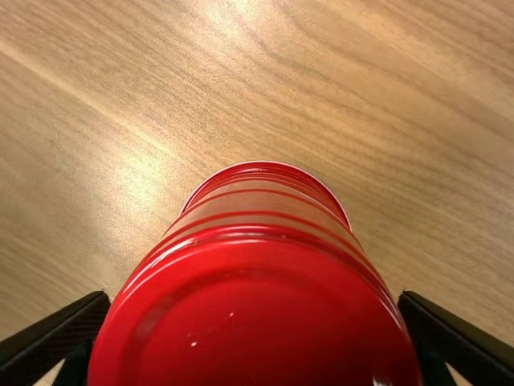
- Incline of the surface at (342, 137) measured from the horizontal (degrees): 0
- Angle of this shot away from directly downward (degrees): 4
